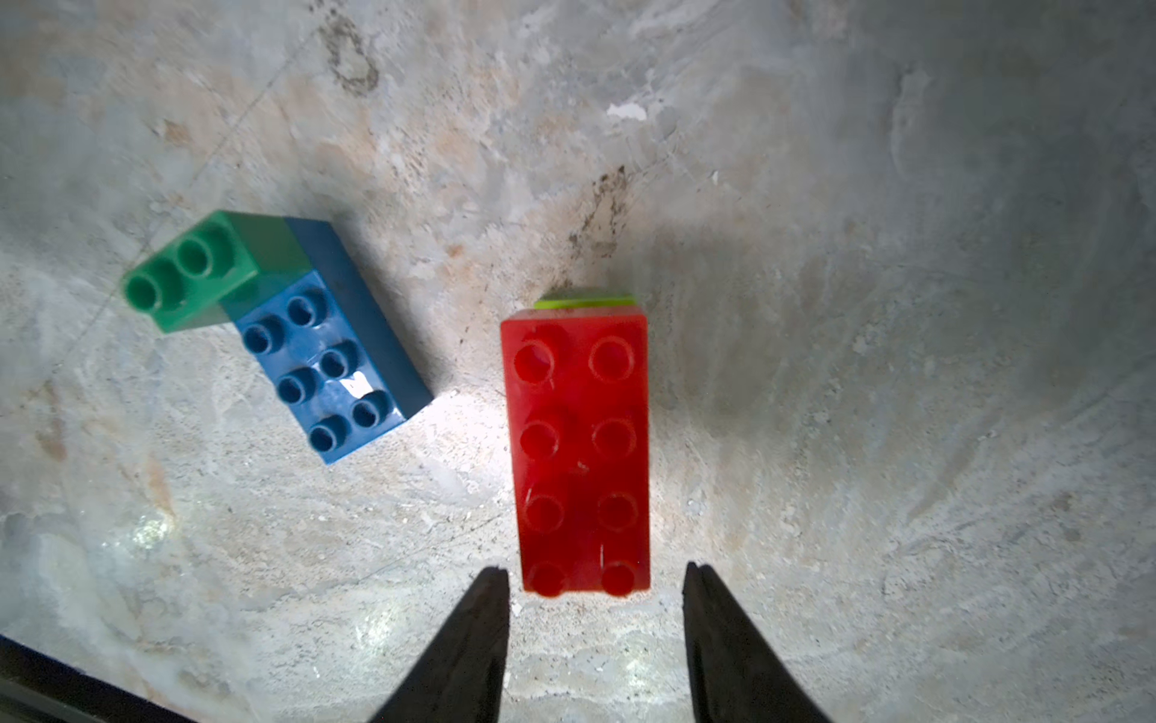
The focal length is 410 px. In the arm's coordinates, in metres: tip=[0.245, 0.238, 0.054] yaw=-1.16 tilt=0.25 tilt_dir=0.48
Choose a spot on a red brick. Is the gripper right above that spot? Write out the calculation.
Red brick: at (578, 456)
Going straight down, the gripper lands at: (587, 569)
Offset right in the image ≈ -0.002 m
Offset up in the image ≈ 0.028 m
Image right, in the arm's axes = (cos(yaw), sin(yaw)) = (cos(-1.16), sin(-1.16)) = (0.399, -0.917)
Image up, in the arm's axes = (-sin(yaw), cos(yaw)) = (0.917, 0.399)
Move = offset right × image right + offset up × image up = -0.002 × (0.399, -0.917) + 0.028 × (0.917, 0.399) = (0.025, 0.013) m
Target = tip + move = (0.245, 0.238) + (0.025, 0.013) = (0.270, 0.251) m
Distance to move = √(0.025² + 0.013²) = 0.028 m
Lined up (within 0.02 m)? 0.028 ≥ 0.02, so no
